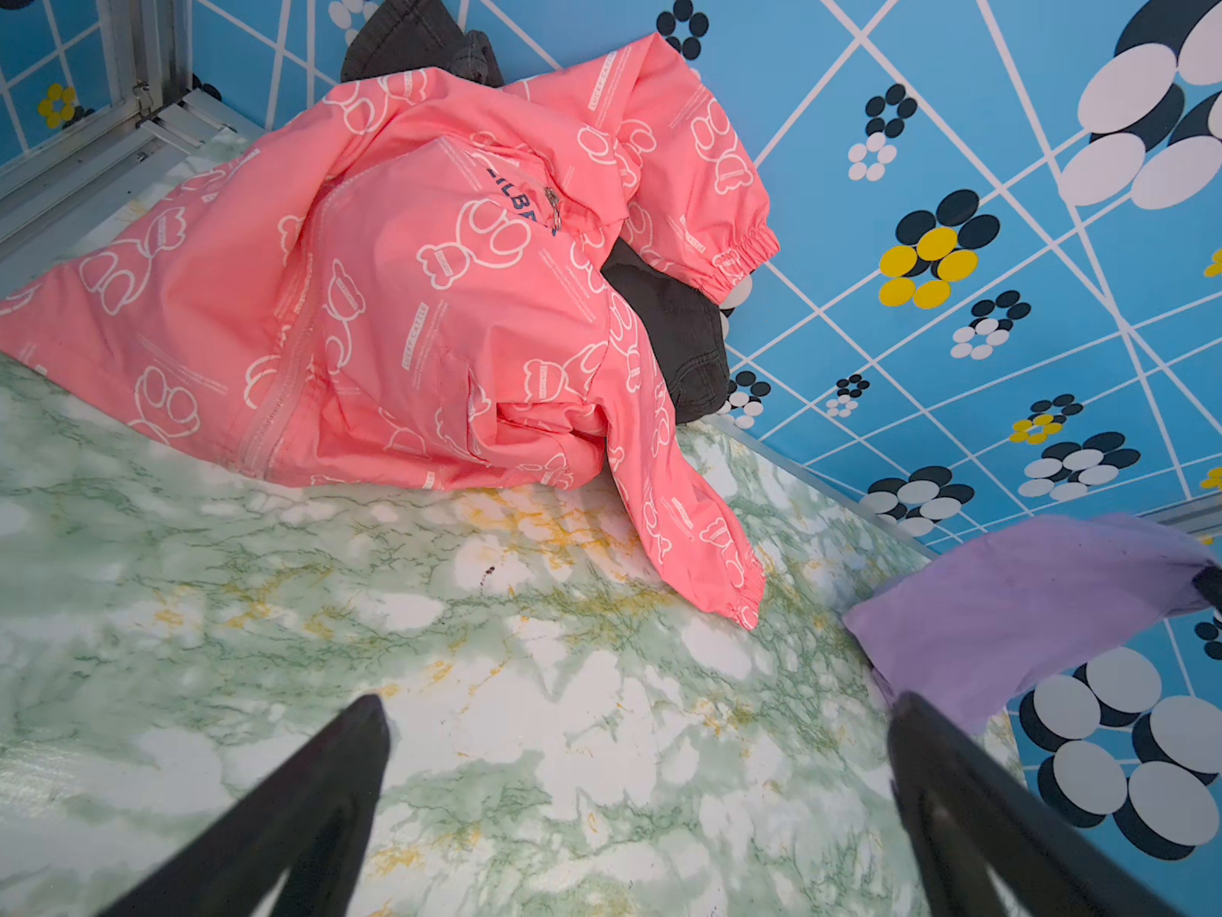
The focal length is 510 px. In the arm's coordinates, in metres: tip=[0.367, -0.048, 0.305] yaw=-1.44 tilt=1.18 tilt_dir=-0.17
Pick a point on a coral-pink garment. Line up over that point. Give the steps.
Coral-pink garment: pixel (352, 313)
Spot straight below the gripper: (328, 791)
Gap right in the image ≈ -0.073 m (measured parallel to the ground, though from here the point appears right of the landing spot)
Gap up in the image ≈ 0.223 m
Image right, in the arm's axes = (cos(yaw), sin(yaw)) = (cos(-1.44), sin(-1.44)) = (0.130, -0.991)
Image up, in the arm's axes = (-sin(yaw), cos(yaw)) = (0.991, 0.130)
Move = gap right * image right + gap up * image up = -0.073 * (0.130, -0.991) + 0.223 * (0.991, 0.130) = (0.212, 0.101) m
New position = tip + move = (0.367, -0.048) + (0.212, 0.101) = (0.579, 0.053) m
Distance to move = sqrt(0.212^2 + 0.101^2) = 0.235 m
Lined up before moving (within 0.02 m)? 0.235 >= 0.02, so no
